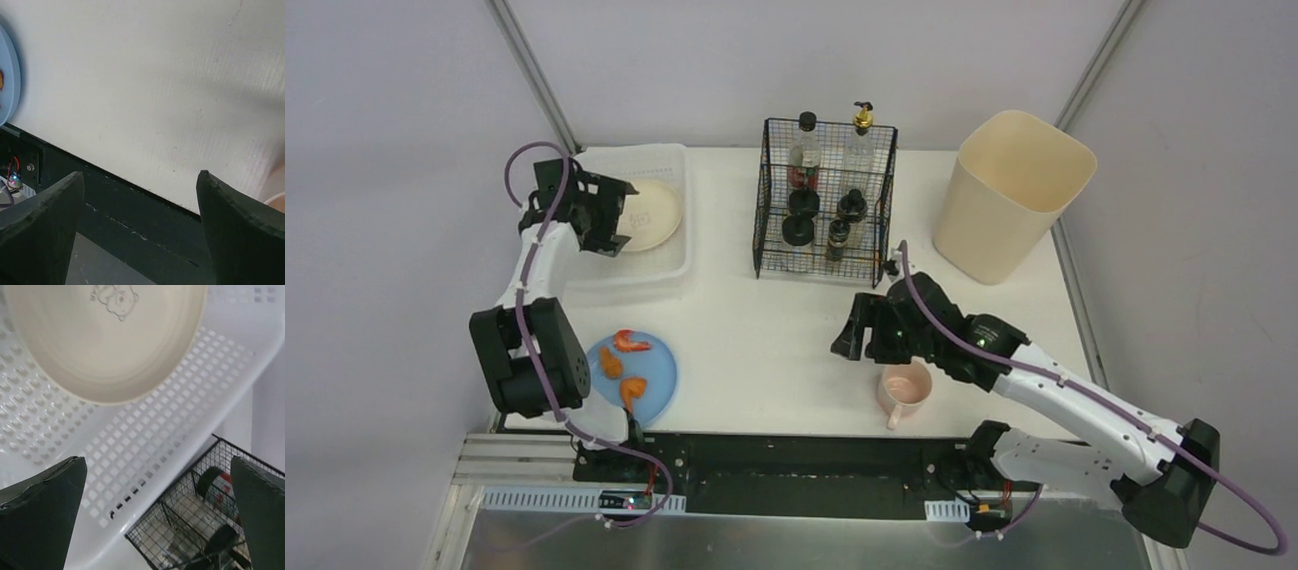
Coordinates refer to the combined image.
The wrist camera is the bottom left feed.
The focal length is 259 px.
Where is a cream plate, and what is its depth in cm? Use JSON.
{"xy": [106, 338], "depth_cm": 25.9}
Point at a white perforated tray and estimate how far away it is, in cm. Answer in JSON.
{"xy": [172, 433], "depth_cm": 27.0}
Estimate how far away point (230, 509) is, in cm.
42.8
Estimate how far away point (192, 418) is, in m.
0.27
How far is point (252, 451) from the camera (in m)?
0.75
